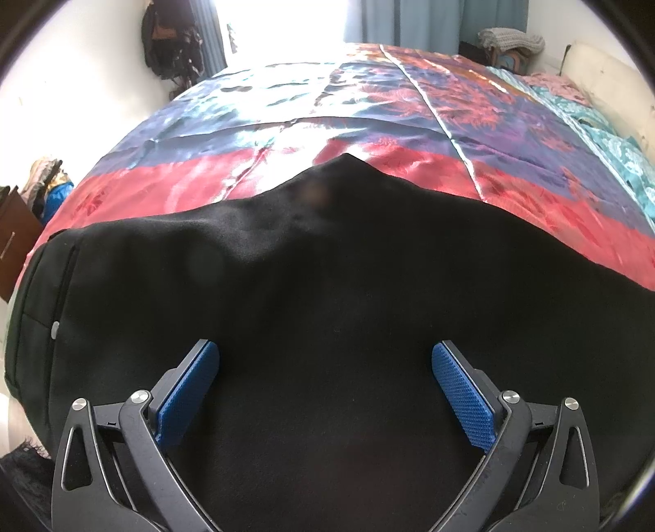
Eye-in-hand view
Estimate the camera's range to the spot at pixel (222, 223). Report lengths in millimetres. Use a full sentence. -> The range from the camera to the spot at pixel (222, 223) is 132 millimetres.
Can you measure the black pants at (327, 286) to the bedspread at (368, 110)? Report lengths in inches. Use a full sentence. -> Measured point to point, the black pants at (327, 286) and the bedspread at (368, 110) are 11.8 inches apart.
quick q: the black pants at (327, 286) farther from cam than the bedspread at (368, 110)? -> no
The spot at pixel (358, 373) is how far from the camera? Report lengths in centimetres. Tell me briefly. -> The depth of the spot at pixel (358, 373) is 9.7 centimetres.
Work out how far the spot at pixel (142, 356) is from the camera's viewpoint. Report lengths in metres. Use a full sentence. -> Measured from the camera, the spot at pixel (142, 356) is 0.098 metres away.
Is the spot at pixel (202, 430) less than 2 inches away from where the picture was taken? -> no
